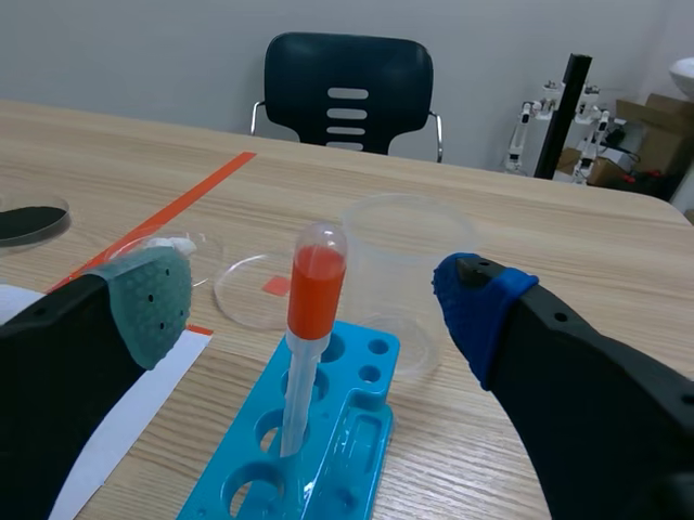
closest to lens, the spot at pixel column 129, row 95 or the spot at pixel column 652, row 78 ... the spot at pixel column 129, row 95
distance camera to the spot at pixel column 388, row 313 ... 25.4 cm
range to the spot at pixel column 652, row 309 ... 34.5 cm
